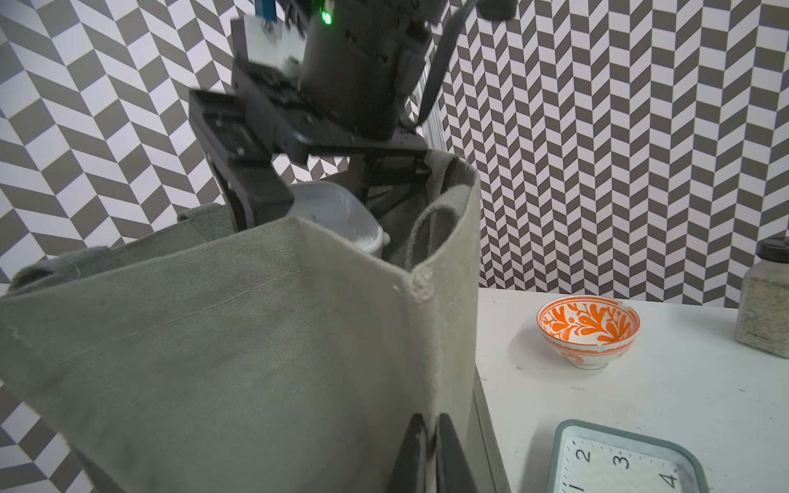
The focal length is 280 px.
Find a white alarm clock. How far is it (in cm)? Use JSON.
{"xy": [604, 459], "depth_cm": 22.9}
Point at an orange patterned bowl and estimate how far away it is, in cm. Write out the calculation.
Location: (590, 327)
Edges: (572, 296), (612, 360)
Size in pixels = √((612 − 572)² + (360 − 296)²) = 75 px
True size ≈ 10.3 cm
Depth = focal length × true size ÷ size in pixels = 280 × 10.3 ÷ 75 = 38.5 cm
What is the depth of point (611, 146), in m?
0.467
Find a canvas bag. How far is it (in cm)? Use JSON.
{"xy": [226, 362], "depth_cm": 12.5}
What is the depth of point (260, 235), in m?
0.114
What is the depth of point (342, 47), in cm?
13.4
